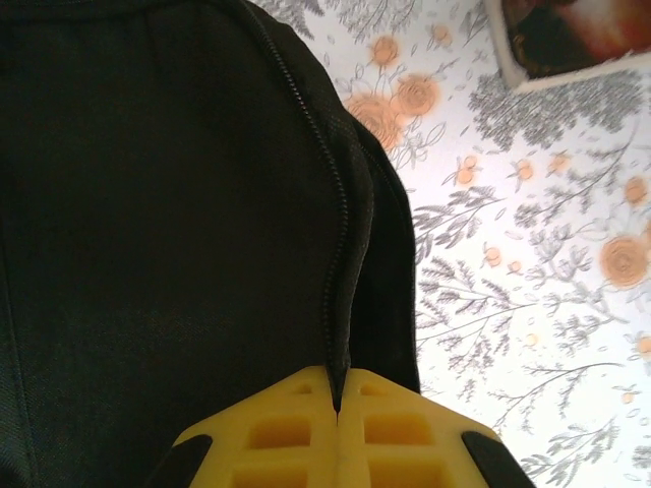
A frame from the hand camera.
Input: Camera-wise, pixel (140, 231) or pixel (627, 49), which is closer?
Output: Pixel (140, 231).
Input: What distance is pixel (61, 462) from the camera at, in cm?
Output: 18 cm.
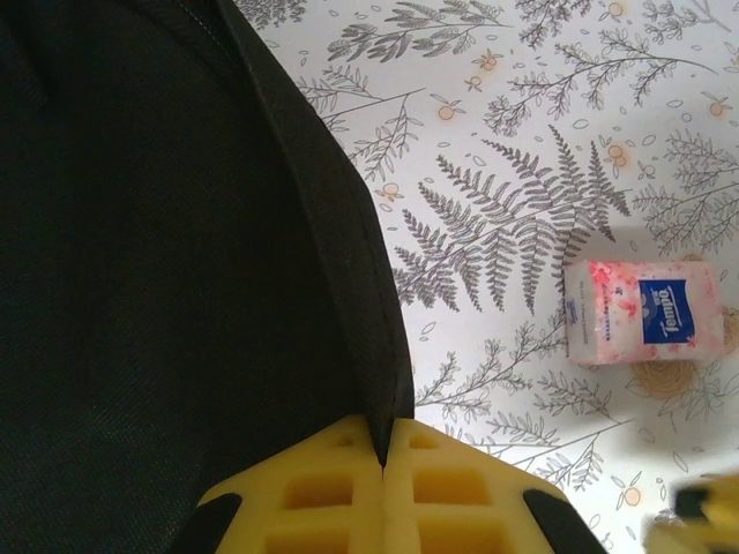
Input: What distance is pixel (461, 350) from the camera at, in cm?
Output: 24 cm.
